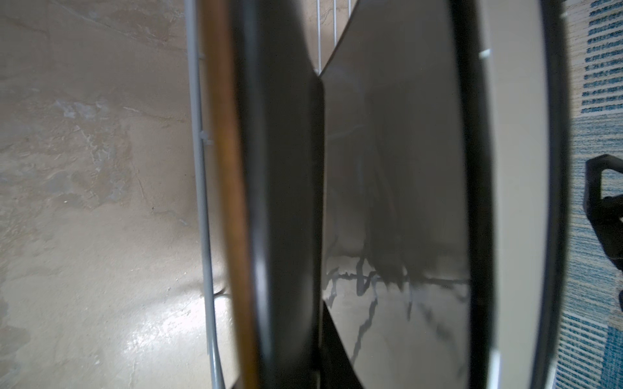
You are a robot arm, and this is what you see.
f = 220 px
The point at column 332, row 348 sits 68 mm from the camera.
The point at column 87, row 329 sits 175 mm from the camera.
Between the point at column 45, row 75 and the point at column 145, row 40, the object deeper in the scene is the point at column 145, row 40.
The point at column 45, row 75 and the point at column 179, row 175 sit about 105 mm from each other.
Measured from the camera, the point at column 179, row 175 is 204 mm away.
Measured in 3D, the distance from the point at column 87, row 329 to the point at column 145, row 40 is 228 mm.
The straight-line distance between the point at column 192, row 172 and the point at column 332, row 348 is 192 mm.
